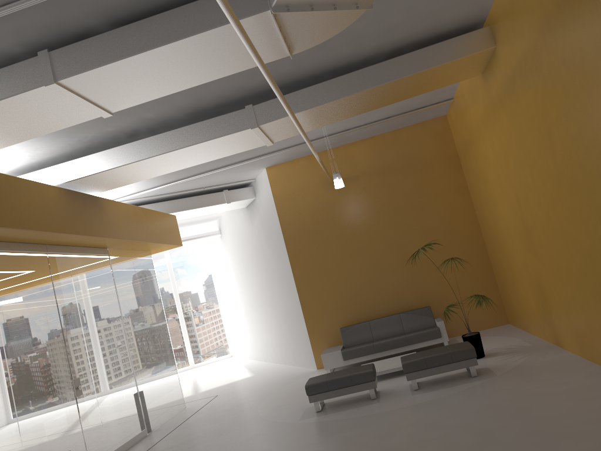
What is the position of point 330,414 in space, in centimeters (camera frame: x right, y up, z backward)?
(41, -257, -709)

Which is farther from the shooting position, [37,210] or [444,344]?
[444,344]

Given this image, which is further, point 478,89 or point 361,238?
point 361,238

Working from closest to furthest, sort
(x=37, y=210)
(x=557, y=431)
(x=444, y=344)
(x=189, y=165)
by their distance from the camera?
(x=557, y=431) < (x=37, y=210) < (x=189, y=165) < (x=444, y=344)

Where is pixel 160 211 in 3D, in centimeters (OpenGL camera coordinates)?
(-315, 31, -1171)

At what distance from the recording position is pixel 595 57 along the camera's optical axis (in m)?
4.29

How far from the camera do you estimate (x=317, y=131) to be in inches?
385

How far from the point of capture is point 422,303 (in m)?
10.8

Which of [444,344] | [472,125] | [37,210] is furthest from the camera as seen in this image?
[444,344]

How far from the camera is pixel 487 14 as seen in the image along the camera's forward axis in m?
6.61

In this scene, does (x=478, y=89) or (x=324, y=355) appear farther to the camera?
(x=324, y=355)

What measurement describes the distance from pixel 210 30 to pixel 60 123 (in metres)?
2.19

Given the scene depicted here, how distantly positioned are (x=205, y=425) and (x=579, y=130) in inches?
270

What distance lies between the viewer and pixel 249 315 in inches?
600

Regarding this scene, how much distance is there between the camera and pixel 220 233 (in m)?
16.4

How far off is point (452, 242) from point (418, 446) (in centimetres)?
634

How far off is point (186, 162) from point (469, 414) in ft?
17.0

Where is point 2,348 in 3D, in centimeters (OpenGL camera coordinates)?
(-354, -146, -619)

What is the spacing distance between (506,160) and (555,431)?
4189 millimetres

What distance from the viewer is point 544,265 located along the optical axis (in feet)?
23.5

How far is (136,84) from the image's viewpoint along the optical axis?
204 inches

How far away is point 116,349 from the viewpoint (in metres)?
8.62

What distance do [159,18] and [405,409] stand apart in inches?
203
